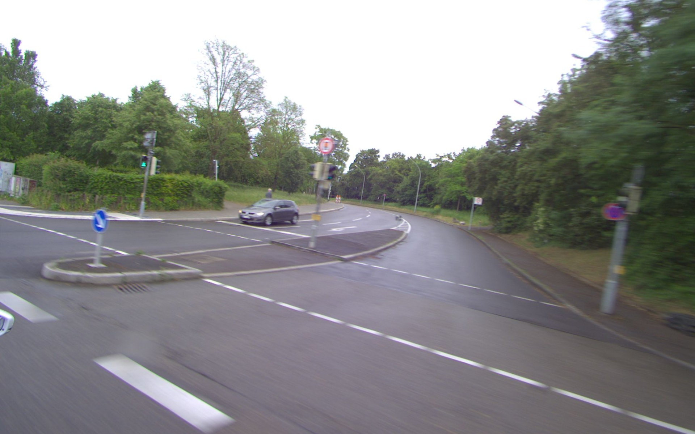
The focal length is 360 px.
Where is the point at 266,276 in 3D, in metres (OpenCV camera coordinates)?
(-1.92, 1.10, 8.26)

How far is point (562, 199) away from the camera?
1930cm

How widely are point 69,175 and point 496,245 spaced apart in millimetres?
24415

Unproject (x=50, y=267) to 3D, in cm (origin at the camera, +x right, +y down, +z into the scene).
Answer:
(-520, 69, 623)

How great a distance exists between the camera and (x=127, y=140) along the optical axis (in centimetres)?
2157

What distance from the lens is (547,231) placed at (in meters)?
22.8

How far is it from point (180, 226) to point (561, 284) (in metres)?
15.5

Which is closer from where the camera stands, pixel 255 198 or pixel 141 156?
pixel 141 156

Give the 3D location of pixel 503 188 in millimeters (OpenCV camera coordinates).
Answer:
(12231, -2902, 28253)

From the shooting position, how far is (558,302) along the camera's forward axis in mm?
9594

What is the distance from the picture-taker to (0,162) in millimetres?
23712

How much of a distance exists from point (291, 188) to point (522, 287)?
29909mm

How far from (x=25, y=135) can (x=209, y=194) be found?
15.7m

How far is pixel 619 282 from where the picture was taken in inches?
465

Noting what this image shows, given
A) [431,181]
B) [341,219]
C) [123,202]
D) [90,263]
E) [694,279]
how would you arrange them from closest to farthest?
[90,263] < [694,279] < [123,202] < [341,219] < [431,181]

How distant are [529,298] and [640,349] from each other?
344 centimetres

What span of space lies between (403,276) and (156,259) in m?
6.57

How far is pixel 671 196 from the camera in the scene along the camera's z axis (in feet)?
31.5

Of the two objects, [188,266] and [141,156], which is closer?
[188,266]

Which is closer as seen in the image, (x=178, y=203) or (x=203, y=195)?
(x=178, y=203)

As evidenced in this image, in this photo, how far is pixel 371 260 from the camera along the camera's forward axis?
13.0 meters

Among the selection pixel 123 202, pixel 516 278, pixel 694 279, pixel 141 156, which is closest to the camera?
pixel 694 279

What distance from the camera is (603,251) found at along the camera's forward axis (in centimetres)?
1656
